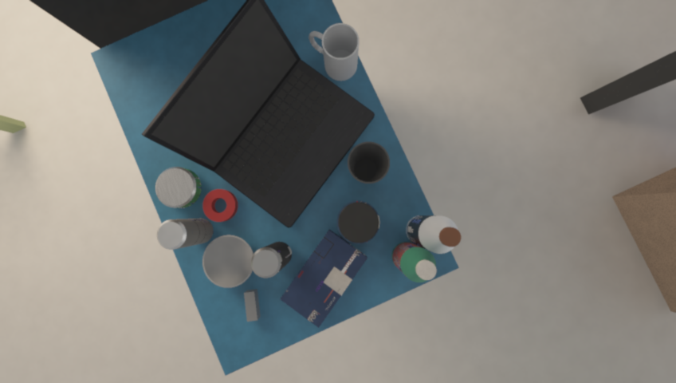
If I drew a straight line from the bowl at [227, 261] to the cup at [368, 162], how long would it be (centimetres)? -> 36.4 centimeters.
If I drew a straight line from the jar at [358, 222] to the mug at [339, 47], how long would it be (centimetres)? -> 38.3 centimeters.
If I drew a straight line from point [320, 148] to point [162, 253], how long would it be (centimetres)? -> 127.6 centimeters.
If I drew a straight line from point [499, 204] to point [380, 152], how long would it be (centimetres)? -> 120.2 centimeters.
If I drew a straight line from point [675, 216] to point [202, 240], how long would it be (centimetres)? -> 172.9 centimeters.
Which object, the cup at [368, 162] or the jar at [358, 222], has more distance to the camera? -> The cup.
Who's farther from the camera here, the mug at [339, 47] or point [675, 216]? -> Point [675, 216].
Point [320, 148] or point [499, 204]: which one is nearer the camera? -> Point [320, 148].
